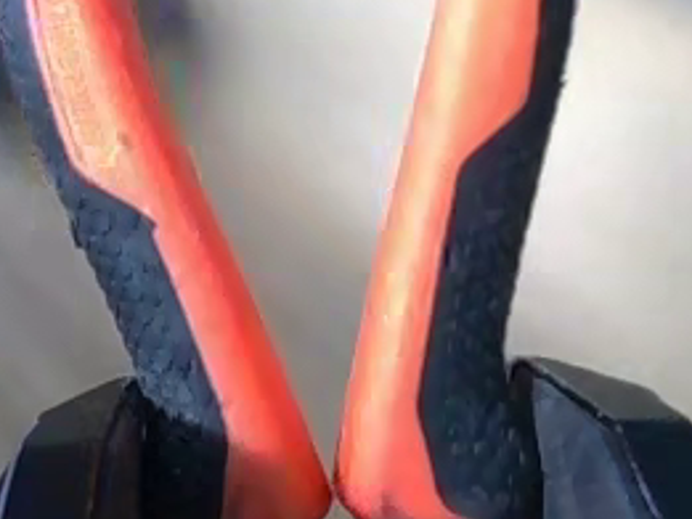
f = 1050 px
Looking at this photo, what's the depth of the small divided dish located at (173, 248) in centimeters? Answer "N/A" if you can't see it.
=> N/A
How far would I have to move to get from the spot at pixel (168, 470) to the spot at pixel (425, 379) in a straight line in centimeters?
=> 2.3
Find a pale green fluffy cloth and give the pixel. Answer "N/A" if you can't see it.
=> N/A
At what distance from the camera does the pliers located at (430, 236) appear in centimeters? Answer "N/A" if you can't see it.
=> 8.8
